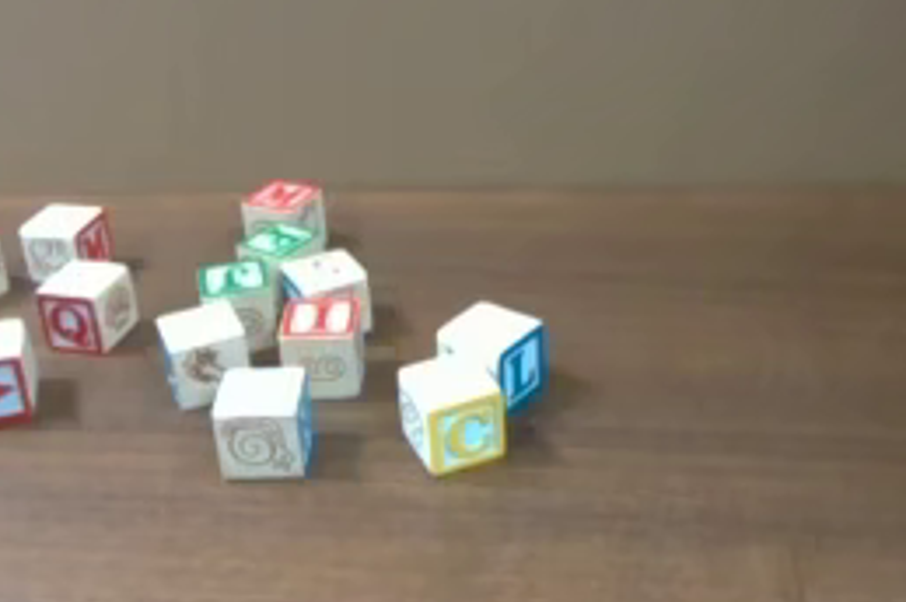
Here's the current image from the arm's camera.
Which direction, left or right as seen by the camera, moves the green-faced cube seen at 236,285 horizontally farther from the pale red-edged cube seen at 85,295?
right

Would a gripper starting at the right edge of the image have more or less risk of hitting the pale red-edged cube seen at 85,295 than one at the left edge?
less

